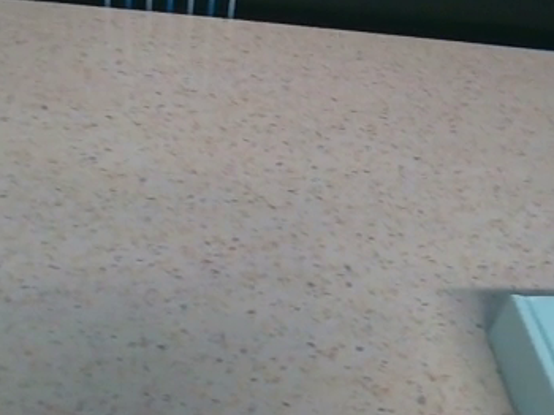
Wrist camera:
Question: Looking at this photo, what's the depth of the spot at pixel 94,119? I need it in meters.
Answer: 0.418 meters.

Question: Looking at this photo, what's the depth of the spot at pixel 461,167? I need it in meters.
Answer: 0.445 meters.

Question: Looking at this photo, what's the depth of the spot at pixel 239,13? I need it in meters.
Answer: 0.557 meters.

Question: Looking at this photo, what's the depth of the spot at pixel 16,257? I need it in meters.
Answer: 0.335 meters.

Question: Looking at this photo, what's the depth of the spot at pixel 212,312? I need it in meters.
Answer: 0.332 meters.

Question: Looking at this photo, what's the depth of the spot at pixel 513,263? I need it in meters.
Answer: 0.389 meters.

